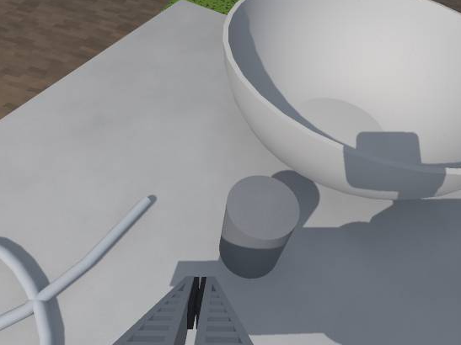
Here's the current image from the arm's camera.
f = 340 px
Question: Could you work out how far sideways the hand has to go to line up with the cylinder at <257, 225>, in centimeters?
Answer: 2.5 centimeters to the right

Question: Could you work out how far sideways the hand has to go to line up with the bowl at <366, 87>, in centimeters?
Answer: 12.4 centimeters to the right

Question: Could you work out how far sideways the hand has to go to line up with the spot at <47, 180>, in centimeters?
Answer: 9.6 centimeters to the left

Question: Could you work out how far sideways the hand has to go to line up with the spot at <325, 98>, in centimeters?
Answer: 9.1 centimeters to the right

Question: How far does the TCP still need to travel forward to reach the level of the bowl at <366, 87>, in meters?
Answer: 0.124 meters

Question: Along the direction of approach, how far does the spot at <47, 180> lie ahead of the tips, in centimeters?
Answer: 5.7 centimeters

